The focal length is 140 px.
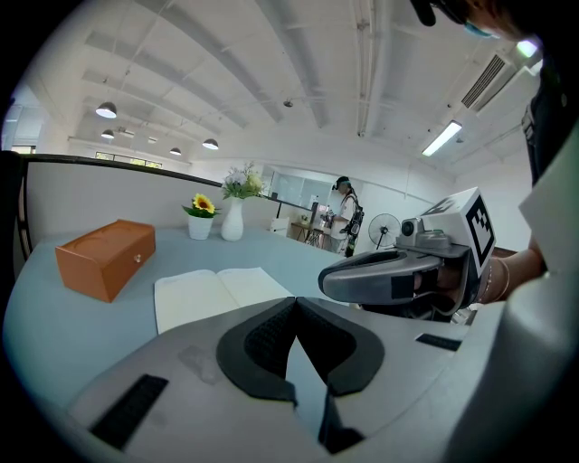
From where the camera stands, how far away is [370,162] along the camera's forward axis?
3.067 meters

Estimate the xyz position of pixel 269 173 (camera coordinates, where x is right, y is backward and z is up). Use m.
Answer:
(-0.794, -4.532, 2.021)

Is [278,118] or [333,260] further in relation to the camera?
[278,118]

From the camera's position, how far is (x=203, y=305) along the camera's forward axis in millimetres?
217

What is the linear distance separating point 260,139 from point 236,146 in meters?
1.000

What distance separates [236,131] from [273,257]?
5744 mm

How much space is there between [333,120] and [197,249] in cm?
427.6

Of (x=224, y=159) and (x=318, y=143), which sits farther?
(x=224, y=159)

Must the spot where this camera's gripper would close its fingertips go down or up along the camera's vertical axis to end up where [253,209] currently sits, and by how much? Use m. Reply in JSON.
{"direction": "up", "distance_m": 0.236}

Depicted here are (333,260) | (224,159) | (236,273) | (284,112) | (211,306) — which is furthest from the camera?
(224,159)

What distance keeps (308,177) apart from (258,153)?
1.889 m

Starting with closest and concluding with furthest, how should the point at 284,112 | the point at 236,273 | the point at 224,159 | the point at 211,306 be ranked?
the point at 211,306 → the point at 236,273 → the point at 284,112 → the point at 224,159

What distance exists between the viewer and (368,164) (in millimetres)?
3088

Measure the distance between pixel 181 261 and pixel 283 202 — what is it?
4.641 feet

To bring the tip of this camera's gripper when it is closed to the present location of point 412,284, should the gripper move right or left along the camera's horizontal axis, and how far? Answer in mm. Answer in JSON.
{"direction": "right", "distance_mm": 84}

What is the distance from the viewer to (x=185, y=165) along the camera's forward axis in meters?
4.359

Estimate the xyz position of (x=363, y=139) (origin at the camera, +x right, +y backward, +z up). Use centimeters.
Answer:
(194.0, -306.9, 248.8)

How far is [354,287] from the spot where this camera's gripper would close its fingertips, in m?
0.044

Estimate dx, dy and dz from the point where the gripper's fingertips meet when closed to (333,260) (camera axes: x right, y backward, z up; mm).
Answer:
(217, -607, -110)

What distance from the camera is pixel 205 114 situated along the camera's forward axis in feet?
9.976

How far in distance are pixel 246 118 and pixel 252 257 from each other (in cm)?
496.1

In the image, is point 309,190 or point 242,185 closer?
point 242,185

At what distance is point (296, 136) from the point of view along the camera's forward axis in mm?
3674

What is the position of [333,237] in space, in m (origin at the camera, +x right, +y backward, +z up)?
(0.574, -1.844, -0.090)

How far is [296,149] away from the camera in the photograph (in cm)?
370.8

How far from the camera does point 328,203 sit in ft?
12.690

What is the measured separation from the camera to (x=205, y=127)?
3582 millimetres
